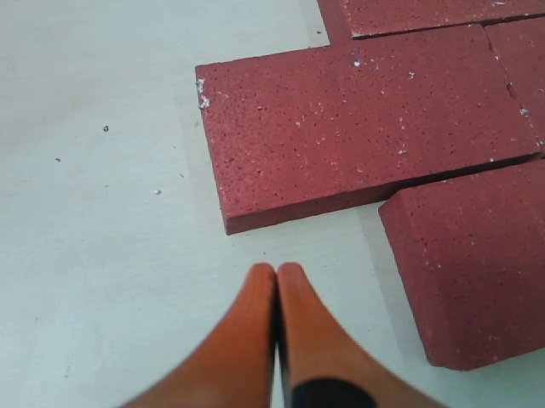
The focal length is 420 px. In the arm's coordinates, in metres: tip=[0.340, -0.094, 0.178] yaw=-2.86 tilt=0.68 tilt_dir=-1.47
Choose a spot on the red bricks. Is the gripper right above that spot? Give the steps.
Red bricks: pixel (358, 119)
Spot straight below the gripper: (235, 308)
Gap right in the picture ≈ 0.082 m
Gap up in the picture ≈ 0.131 m
Picture right, in the arm's axes = (cos(yaw), sin(yaw)) = (cos(-2.86), sin(-2.86)) = (-0.961, -0.278)
Picture up, in the arm's axes = (-sin(yaw), cos(yaw)) = (0.278, -0.961)
Move = gap right × picture right + gap up × picture up = 0.082 × (-0.961, -0.278) + 0.131 × (0.278, -0.961) = (-0.042, -0.149) m
Goal = tip + move = (0.340, -0.094) + (-0.042, -0.149) = (0.298, -0.243) m
Distance to move = √((-0.042)² + (-0.149)²) = 0.155 m
Lined up (within 0.02 m)? 0.155 ≥ 0.02, so no
